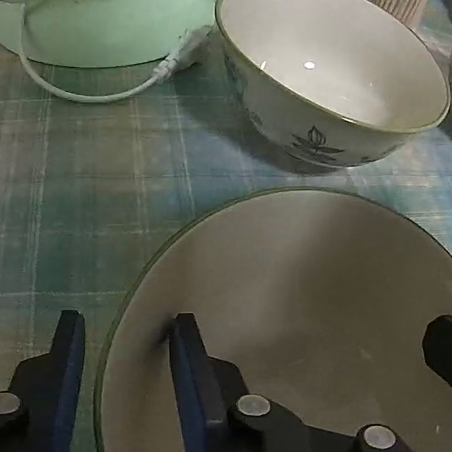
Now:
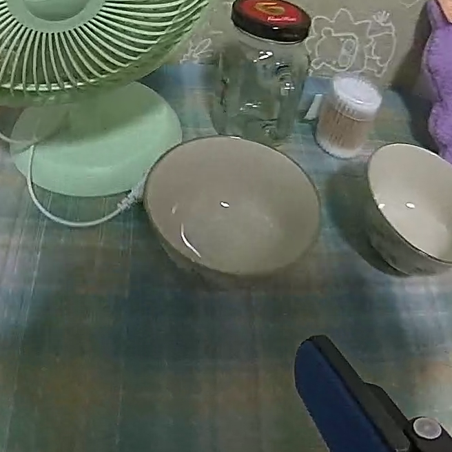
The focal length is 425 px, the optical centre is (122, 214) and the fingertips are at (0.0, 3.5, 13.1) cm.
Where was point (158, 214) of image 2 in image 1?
[241, 50]
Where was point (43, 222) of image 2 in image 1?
[47, 101]
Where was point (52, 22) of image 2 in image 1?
out of view
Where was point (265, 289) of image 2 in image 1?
[368, 174]
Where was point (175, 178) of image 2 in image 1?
[251, 14]
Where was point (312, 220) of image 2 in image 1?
[432, 79]
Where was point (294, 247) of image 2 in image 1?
[425, 106]
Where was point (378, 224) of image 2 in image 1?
out of view
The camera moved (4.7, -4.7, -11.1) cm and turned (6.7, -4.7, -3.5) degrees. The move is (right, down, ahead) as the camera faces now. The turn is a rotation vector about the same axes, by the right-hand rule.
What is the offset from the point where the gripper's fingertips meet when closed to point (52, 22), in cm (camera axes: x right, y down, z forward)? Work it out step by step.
In image 1: out of view, so can't triangulate
Estimated depth ≈ 20.5 cm
Right of the camera ≈ -3.7 cm
Down from the camera ≈ -10.1 cm
Offset = (right, down, depth) − fingertips = (-3.7, -10.1, 20.5) − (0.0, 3.5, 13.1) = (-3.7, -13.6, 7.4) cm
Between the fingers? no
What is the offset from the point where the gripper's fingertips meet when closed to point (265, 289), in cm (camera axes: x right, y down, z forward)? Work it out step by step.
In image 1: (368, 174)
Lens distortion: too large to triangulate
Estimated depth ≈ 31.5 cm
Right of the camera ≈ 11.2 cm
Down from the camera ≈ 5.9 cm
Offset = (right, down, depth) − fingertips = (11.2, 5.9, 31.5) − (0.0, 3.5, 13.1) = (11.2, 2.4, 18.4) cm
Between the fingers? no
